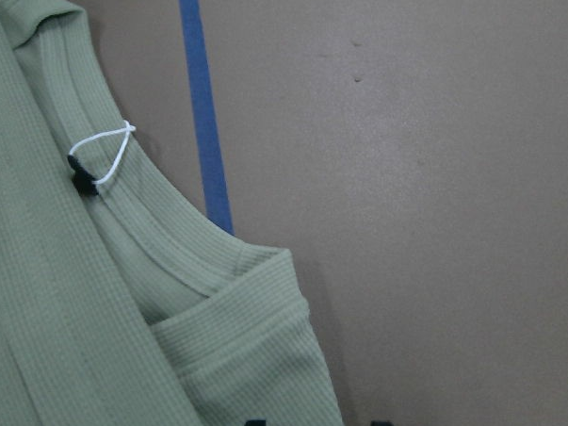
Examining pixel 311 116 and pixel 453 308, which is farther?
pixel 311 116

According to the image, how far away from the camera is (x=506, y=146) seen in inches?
7.60

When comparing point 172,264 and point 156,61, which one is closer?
point 172,264

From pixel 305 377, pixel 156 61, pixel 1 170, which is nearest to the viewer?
pixel 305 377

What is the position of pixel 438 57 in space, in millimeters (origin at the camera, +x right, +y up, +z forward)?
(75, 75, 210)

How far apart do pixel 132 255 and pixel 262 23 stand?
131 millimetres

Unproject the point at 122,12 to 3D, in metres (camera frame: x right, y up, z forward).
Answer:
(-0.083, 0.103, 0.223)

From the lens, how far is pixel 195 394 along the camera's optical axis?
6.09 inches

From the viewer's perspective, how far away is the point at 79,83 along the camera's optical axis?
0.679 feet

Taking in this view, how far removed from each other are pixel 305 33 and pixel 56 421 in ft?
0.640

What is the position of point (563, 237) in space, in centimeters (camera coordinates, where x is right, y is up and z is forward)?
(11.4, -1.0, 17.7)

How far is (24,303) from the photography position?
16.3 cm

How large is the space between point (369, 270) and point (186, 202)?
0.267ft

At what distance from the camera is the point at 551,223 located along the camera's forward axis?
0.179 metres

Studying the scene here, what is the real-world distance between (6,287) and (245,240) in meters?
0.093

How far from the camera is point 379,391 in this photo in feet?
0.517

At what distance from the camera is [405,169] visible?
0.190 meters

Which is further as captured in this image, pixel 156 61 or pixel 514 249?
pixel 156 61

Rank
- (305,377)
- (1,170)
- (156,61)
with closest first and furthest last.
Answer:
(305,377)
(1,170)
(156,61)

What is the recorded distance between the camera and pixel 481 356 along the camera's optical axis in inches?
6.37

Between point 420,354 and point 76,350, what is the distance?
125 millimetres

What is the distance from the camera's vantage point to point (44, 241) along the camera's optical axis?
0.173m

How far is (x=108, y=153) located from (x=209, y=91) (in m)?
0.054
